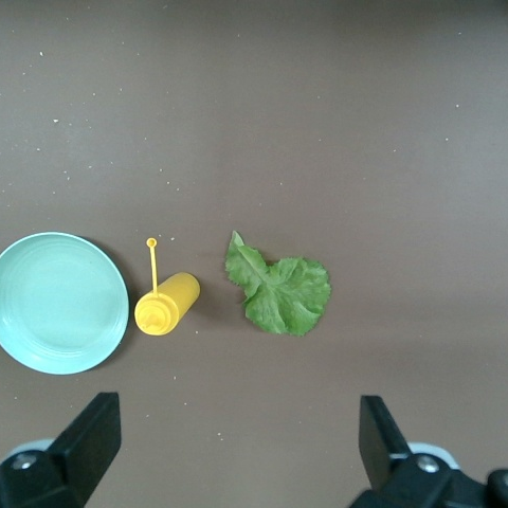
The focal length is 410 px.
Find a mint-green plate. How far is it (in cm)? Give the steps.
Position in the image: (54, 295)
Edges: (34, 369), (78, 237)
Size in the image = √((78 - 34)² + (369 - 237)²) = 139 px
Real size ≈ 19.7 cm
Distance from the camera = focal length · real size / size in the image = 410 · 19.7 / 139 = 58.1 cm
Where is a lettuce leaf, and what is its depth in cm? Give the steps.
Position in the image: (287, 291)
Edges: (227, 272), (324, 308)
Size in the image = √((324 - 227)² + (308 - 272)²) = 103 px
Real size ≈ 14.5 cm
Distance from the camera = focal length · real size / size in the image = 410 · 14.5 / 103 = 57.7 cm
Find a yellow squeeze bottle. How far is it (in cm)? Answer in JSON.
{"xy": [160, 307], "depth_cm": 42.8}
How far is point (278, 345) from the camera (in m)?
0.588
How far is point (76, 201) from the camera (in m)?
0.564
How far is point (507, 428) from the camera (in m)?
0.601
